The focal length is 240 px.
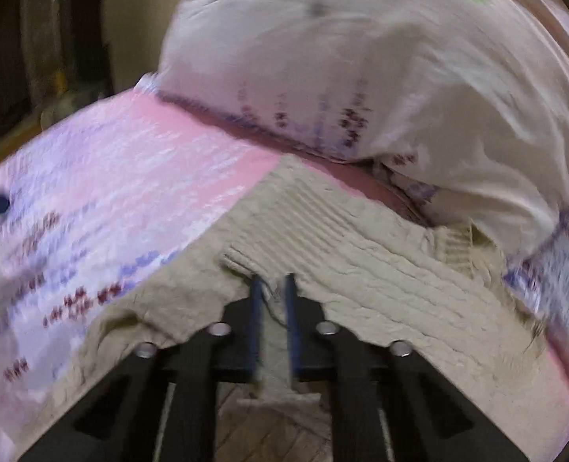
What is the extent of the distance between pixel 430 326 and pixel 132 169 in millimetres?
256

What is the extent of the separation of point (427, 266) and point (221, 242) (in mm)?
130

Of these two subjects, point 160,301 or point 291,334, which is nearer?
point 291,334

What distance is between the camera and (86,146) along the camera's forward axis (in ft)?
0.643

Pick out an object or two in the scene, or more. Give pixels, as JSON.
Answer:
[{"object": "beige cable-knit sweater", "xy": [373, 266]}]

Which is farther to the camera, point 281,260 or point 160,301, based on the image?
point 281,260

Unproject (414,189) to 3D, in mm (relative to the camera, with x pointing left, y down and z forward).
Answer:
(-107, -33, 178)

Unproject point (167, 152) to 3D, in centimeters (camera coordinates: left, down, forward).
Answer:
(11.1, -7.5, 20.4)

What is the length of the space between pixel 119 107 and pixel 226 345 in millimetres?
352

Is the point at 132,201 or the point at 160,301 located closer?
the point at 160,301

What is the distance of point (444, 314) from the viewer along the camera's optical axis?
0.116m

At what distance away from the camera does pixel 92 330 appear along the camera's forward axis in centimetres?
9.4

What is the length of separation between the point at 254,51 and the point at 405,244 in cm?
18.8

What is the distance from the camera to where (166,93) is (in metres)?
0.265

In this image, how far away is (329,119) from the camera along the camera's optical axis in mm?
178

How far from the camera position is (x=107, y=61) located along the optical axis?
0.411 m

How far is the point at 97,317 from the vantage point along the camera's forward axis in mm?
99

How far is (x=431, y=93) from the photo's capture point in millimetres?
114
